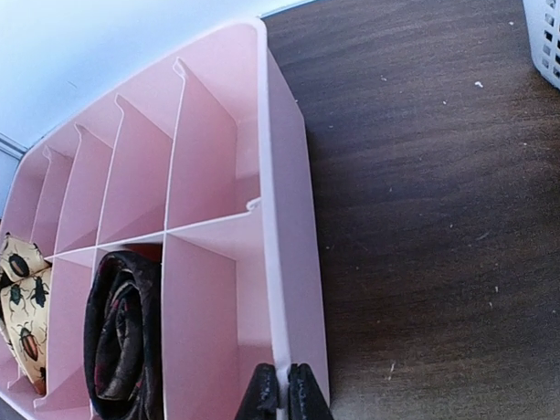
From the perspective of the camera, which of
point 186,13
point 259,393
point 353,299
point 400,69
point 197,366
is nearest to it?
point 259,393

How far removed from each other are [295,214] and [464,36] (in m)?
0.203

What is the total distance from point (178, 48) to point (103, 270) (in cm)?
14.0

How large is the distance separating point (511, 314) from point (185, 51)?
24.0 cm

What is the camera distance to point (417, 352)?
0.137 meters

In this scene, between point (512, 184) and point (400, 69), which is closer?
point (512, 184)

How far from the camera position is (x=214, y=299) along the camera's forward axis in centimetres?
15.6

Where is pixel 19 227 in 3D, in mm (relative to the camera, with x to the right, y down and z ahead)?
(-265, 18, 238)

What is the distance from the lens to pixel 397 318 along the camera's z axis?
0.148 m

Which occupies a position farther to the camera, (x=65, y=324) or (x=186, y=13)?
(x=186, y=13)

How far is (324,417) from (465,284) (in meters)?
0.117

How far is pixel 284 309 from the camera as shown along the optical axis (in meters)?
0.088

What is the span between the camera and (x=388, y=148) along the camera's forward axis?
0.604 feet

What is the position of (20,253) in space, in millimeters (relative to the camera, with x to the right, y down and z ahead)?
(-196, 33, 175)

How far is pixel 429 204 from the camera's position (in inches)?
6.35

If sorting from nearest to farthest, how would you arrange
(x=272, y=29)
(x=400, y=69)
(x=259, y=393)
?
(x=259, y=393), (x=400, y=69), (x=272, y=29)

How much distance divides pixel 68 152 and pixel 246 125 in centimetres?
18.2

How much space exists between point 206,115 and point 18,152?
0.659 meters

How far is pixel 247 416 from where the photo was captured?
6.2 centimetres

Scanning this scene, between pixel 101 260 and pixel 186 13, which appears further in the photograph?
pixel 186 13

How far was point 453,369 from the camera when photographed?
12.6 centimetres

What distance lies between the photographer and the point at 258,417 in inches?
2.43

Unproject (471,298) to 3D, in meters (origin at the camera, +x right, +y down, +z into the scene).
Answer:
(0.099, 0.046, 0.135)
